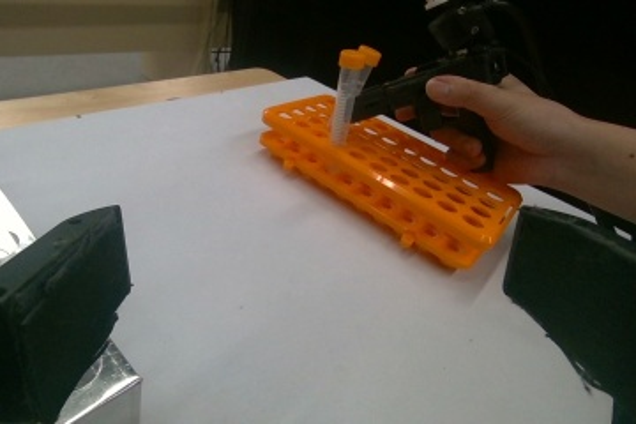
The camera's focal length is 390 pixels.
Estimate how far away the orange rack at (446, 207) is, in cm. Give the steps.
Physical span ≈ 23.7 cm
Edges: (264, 115), (497, 237)
Span in pixels = sqrt((497 - 264)^2 + (237 - 115)^2) = 263 px
Distance from the camera = focal length * physical span / span in pixels = 390 * 23.7 / 263 = 35.1 cm
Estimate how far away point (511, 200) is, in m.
0.35
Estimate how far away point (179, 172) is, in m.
0.36
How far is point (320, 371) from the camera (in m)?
0.23
